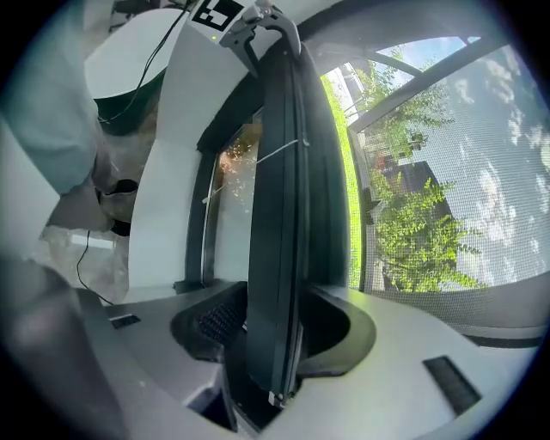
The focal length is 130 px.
more distant of the surface at 216,131 / the surface at 206,194:
The surface at 206,194.
more distant of the surface at 209,119 / the surface at 184,235:
The surface at 184,235.
more distant of the surface at 259,188 / the surface at 155,177:
The surface at 155,177.
depth reading for the surface at 193,128:
487 millimeters.
